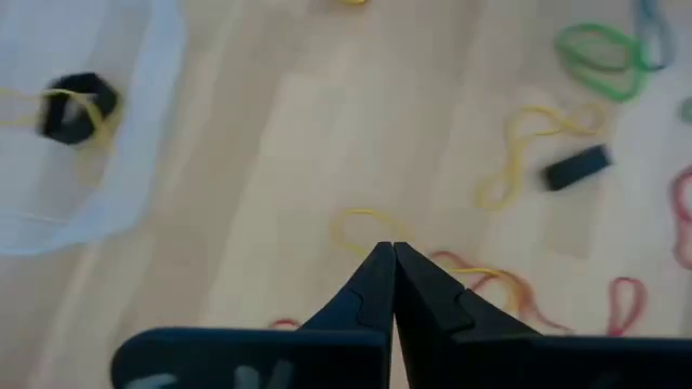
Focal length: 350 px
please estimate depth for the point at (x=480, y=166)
0.285 metres

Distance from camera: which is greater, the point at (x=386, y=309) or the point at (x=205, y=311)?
the point at (x=205, y=311)

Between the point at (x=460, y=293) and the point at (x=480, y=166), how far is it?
0.234 metres

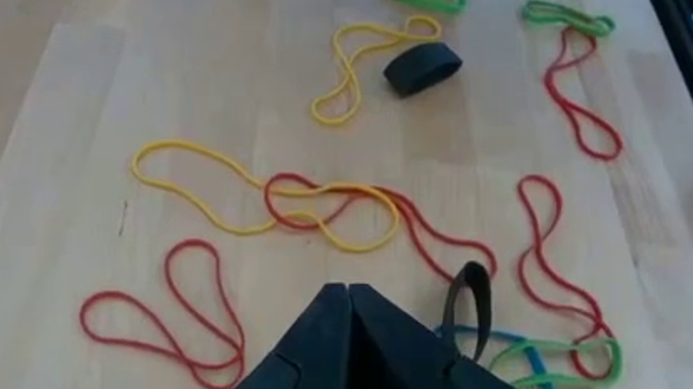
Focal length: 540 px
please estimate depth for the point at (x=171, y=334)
0.252 metres

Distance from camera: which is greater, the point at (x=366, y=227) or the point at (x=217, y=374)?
the point at (x=366, y=227)

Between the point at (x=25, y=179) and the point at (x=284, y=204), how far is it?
0.143 metres

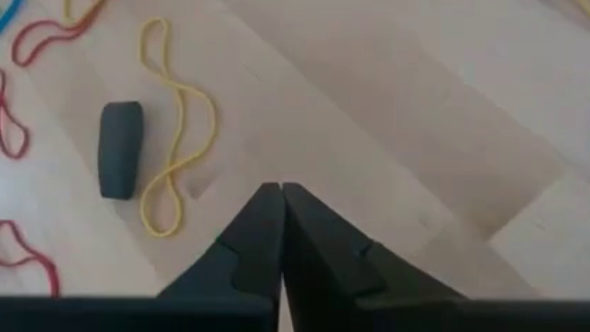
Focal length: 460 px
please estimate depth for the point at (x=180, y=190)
0.266 metres

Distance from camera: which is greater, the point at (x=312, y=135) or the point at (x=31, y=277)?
the point at (x=31, y=277)

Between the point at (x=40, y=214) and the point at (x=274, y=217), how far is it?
0.278 metres

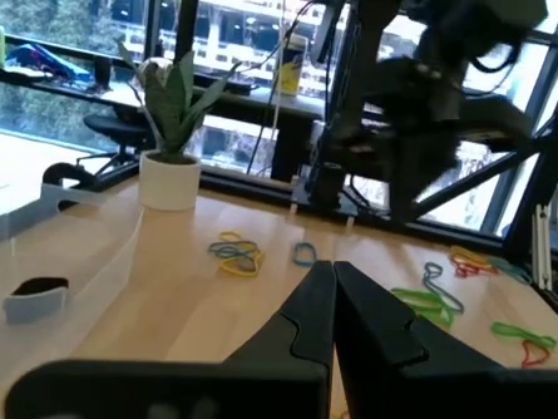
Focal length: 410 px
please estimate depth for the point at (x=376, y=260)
0.619 metres

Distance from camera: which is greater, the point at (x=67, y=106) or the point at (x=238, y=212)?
the point at (x=67, y=106)

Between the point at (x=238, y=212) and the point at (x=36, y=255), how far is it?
0.319 metres

